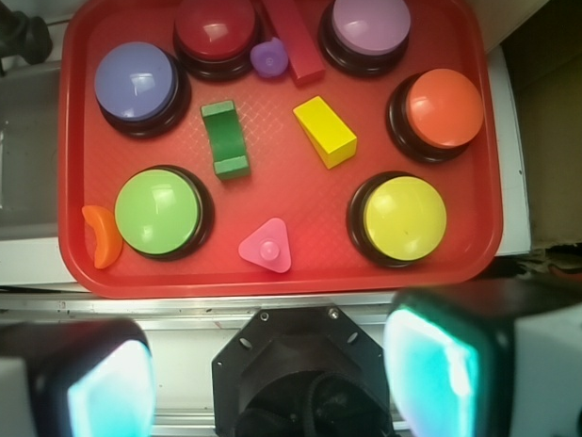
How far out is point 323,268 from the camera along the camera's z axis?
11.29 inches

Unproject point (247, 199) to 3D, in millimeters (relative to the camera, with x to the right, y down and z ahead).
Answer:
(-40, -18, 286)

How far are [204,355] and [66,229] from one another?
177 millimetres

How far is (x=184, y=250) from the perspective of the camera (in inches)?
10.56

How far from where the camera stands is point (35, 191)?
11.86 inches

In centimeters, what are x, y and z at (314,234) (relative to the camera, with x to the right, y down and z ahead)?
(2.1, 1.5, 28.8)

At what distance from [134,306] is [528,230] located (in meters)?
0.39

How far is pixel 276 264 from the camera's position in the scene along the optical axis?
0.27 meters

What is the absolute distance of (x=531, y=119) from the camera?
0.29 metres

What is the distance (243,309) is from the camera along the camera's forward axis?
28.5 cm

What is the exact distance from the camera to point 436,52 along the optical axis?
30.4cm

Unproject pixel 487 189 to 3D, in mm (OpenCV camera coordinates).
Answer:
(180, -26, 286)

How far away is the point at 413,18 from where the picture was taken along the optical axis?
0.30 m

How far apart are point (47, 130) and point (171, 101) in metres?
0.16

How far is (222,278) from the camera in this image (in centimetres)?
28.0

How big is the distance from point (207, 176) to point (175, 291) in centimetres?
10.8

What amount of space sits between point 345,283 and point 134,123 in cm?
23.8

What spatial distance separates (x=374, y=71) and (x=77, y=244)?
32.2cm
